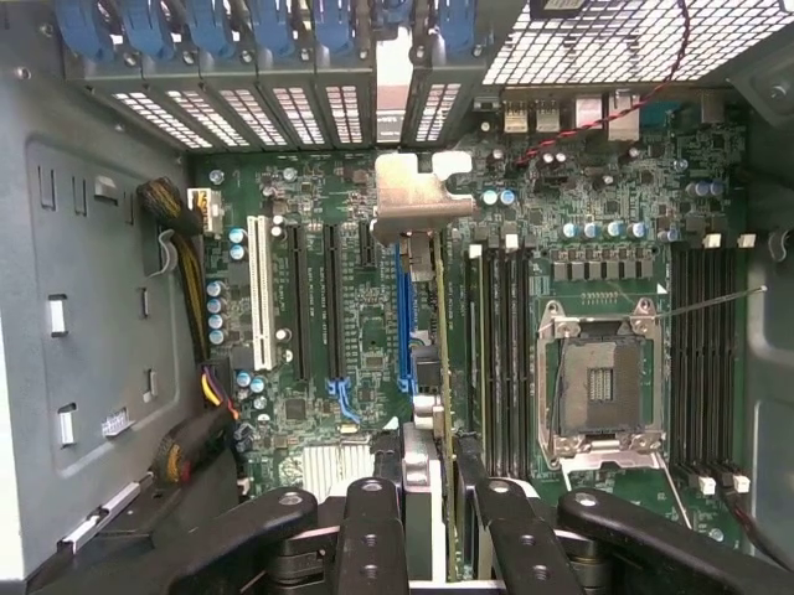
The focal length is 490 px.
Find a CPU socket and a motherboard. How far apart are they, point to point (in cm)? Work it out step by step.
CPU socket: pixel (597, 360), depth ≈ 28.8 cm
Motherboard: pixel (583, 387), depth ≈ 28.9 cm
Difference across the image ≈ 1.8 cm
Depth difference = 28.9 − 28.8 = 0.1 cm
Distance = √(difference across the image² + depth difference²) = √(1.8² + 0.1²) = 1.8 cm
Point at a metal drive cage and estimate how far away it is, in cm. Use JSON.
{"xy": [232, 74], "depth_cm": 17.1}
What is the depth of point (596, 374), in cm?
29.0
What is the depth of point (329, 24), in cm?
15.8
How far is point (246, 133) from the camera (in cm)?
24.1
